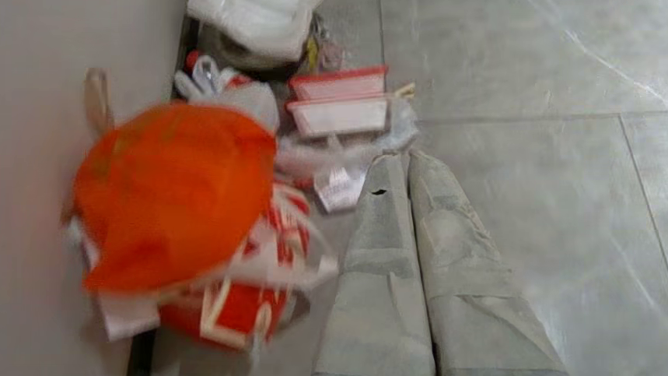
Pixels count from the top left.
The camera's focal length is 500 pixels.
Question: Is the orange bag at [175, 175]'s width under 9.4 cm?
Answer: No.

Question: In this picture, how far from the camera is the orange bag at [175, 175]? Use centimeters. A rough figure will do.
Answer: 49 cm.

